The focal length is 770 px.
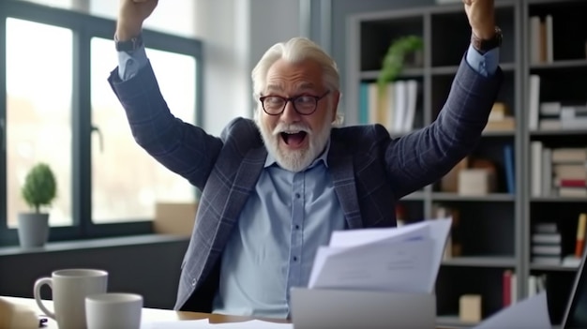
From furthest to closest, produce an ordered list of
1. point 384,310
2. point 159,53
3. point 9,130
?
point 159,53
point 9,130
point 384,310

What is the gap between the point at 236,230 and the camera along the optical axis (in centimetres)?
197

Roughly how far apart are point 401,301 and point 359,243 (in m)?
0.10

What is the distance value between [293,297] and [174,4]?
11.1 ft

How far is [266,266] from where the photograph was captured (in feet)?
6.23

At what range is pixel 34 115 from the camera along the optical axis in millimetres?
3654

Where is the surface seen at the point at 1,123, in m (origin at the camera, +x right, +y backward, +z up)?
(-1.31, -3.44, 0.18)

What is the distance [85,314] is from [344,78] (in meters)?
3.27

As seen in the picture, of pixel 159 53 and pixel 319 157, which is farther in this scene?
pixel 159 53

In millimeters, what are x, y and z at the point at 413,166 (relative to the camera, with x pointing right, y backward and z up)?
(311, -1982, -5)

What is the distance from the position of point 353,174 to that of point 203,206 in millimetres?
392

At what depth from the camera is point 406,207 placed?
404cm

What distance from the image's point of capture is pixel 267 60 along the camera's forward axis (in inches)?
82.0

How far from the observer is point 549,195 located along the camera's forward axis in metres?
3.60

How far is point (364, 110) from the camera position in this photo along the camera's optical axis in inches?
156

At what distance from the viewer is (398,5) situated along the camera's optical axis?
4125mm

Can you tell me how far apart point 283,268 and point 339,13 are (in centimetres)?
273

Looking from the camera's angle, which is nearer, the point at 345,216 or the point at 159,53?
the point at 345,216

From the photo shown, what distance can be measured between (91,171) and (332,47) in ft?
4.97

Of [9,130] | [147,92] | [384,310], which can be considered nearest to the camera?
[384,310]

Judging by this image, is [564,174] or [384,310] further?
[564,174]

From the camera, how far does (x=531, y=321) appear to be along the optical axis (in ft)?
3.48

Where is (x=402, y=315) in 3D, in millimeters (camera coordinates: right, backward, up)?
(155, -1092, -215)
